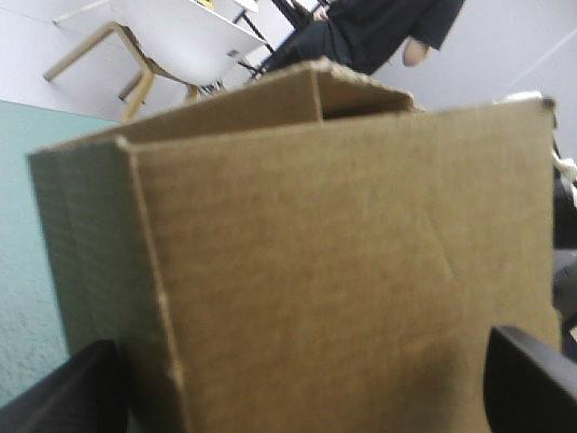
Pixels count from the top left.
(1) Could you tell me the side and height adjustment to line the gripper up with the brown board box at <298, 266> (cm)?
Solution: left by 0.2 cm, then up by 3.0 cm
